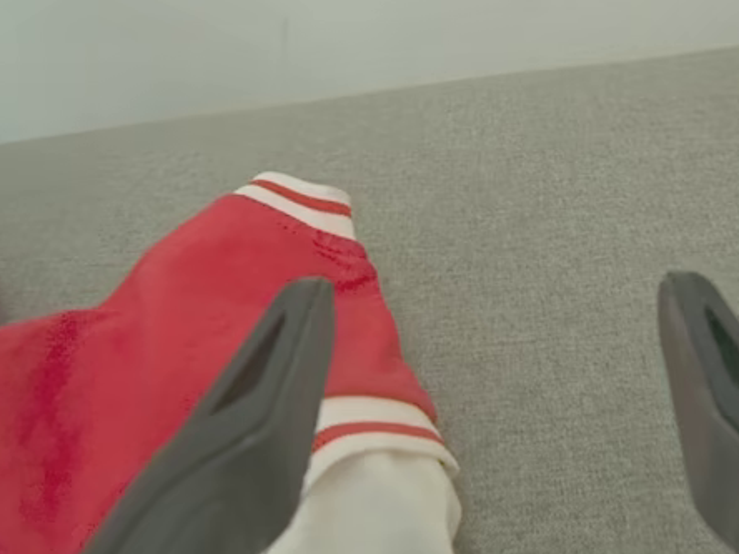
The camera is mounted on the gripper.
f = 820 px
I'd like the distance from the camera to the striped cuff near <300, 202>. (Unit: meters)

0.249 m

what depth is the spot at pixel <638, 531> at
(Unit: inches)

7.3 in

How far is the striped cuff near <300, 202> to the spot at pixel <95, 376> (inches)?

2.9 in

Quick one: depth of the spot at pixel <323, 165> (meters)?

0.368 m

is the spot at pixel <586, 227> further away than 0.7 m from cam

no

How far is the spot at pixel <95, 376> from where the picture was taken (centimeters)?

21.2 cm

